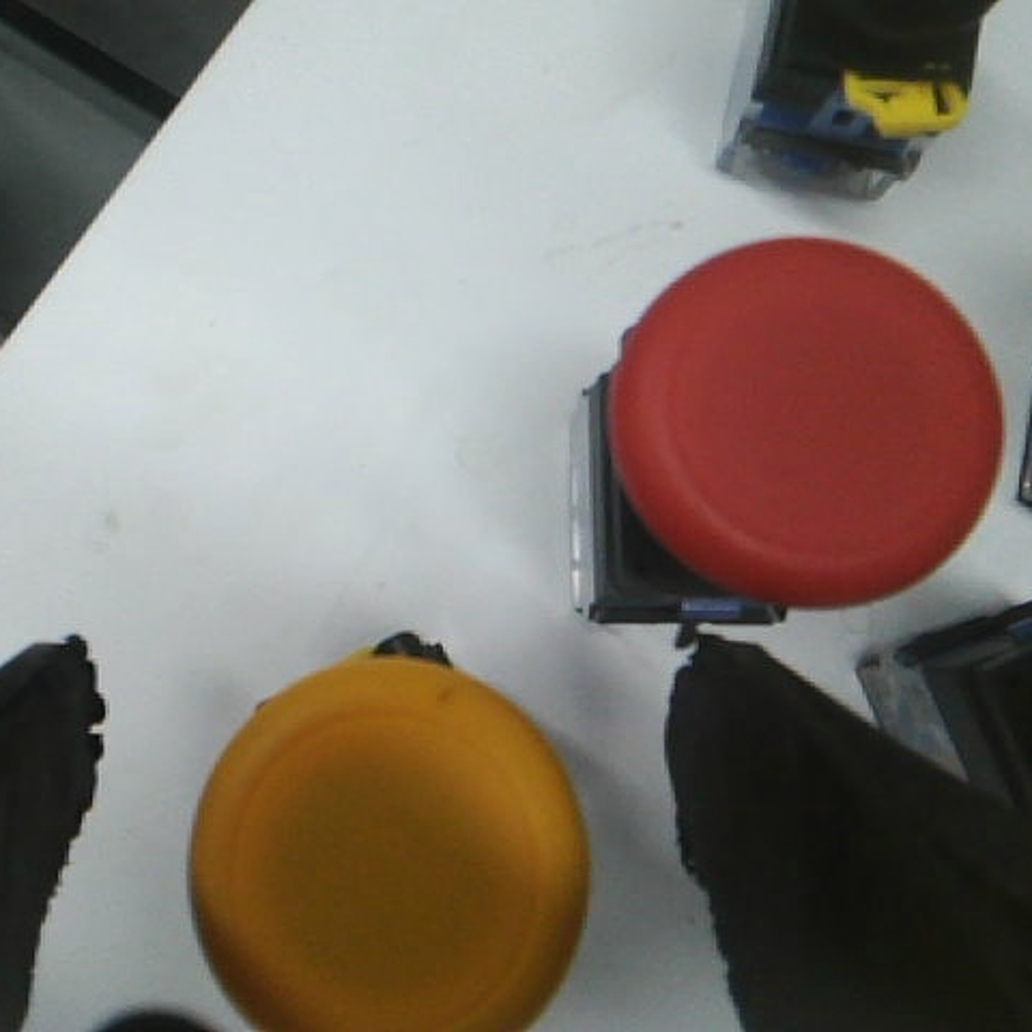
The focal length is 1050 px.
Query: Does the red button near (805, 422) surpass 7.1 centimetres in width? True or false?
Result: false
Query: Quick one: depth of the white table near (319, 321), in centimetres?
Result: 18.9 centimetres
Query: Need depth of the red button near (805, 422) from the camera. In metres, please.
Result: 0.105 metres
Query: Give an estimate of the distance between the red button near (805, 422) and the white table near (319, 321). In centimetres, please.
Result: 10.2 centimetres
